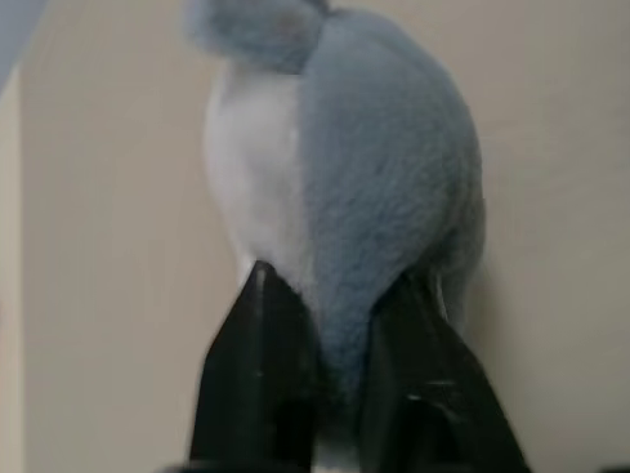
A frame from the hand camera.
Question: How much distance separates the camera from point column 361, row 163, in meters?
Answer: 0.073 m

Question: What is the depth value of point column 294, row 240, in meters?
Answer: 0.074 m

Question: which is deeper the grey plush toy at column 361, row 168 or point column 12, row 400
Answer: Point column 12, row 400

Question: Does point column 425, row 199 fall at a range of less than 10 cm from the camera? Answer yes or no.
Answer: Yes

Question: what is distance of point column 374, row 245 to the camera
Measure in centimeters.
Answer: 7.2 cm

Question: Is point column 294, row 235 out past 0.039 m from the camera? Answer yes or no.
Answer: Yes

